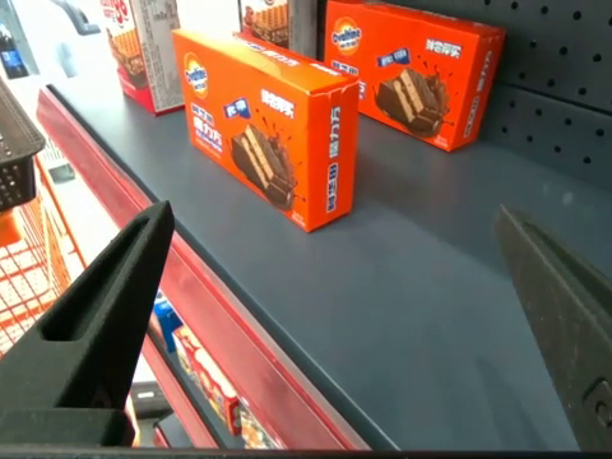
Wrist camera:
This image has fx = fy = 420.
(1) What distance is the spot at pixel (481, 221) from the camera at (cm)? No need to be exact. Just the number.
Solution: 30
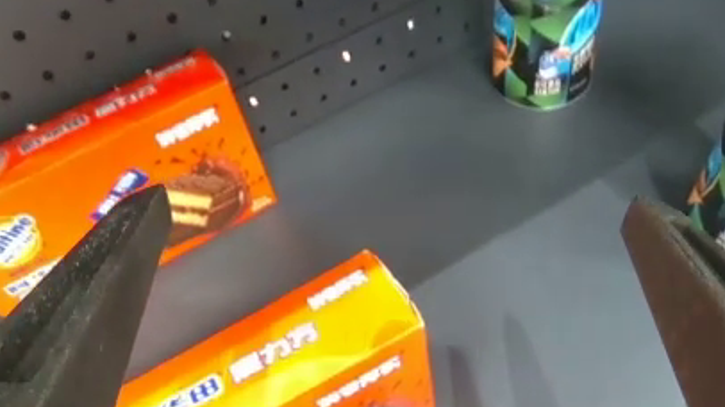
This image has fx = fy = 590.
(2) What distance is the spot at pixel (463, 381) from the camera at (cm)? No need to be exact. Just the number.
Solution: 29
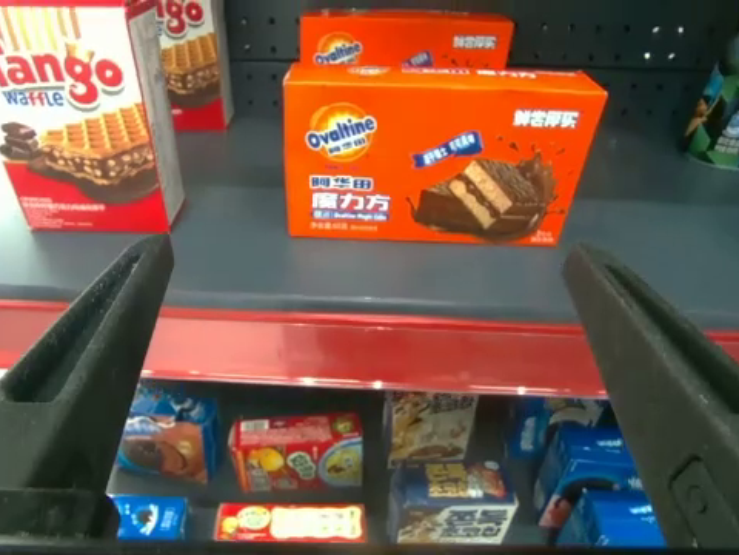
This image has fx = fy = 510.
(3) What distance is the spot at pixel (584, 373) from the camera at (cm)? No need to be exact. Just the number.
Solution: 28
